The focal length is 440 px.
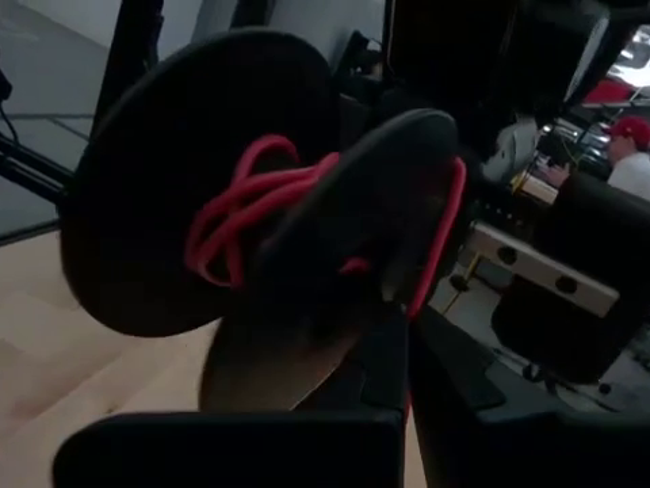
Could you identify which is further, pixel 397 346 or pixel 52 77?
pixel 52 77

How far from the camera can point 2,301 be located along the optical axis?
1.484ft

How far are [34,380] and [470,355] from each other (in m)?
0.43

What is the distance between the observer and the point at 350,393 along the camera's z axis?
2.40 inches

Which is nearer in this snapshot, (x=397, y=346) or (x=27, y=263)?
(x=397, y=346)

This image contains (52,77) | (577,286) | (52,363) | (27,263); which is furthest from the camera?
(52,77)

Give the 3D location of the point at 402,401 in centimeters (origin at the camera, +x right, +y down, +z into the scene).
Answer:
(1.1, 2.2, 6.0)

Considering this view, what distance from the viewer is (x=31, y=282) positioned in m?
0.49

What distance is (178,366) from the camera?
46.4cm

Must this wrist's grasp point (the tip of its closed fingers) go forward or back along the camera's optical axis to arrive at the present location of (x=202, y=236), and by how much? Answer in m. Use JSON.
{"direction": "back", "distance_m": 0.023}

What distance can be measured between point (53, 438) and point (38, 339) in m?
0.11

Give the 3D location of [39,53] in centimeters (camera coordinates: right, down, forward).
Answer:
(-227.8, -152.9, 371.5)

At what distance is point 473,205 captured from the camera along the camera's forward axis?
0.14 meters

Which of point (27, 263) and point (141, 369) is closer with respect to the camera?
point (141, 369)

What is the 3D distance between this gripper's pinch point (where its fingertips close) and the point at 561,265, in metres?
0.06

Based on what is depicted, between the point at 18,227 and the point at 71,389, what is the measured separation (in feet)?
0.90

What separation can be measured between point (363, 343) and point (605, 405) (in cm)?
293.2

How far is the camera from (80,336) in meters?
0.45

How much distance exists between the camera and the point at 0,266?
1.627ft

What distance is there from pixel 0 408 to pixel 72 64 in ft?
13.89

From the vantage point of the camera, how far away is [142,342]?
47.4cm

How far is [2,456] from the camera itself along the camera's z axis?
12.98 inches

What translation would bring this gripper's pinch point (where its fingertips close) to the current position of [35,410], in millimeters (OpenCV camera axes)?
(-250, 113, 260)

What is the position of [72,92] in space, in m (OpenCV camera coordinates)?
(-1.757, -1.057, 3.217)

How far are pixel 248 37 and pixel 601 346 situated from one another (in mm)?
131

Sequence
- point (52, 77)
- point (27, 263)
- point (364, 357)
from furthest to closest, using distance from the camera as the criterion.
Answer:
point (52, 77) → point (27, 263) → point (364, 357)

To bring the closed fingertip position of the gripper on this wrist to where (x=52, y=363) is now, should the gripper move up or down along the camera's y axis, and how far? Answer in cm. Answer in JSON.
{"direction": "down", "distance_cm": 8.8}
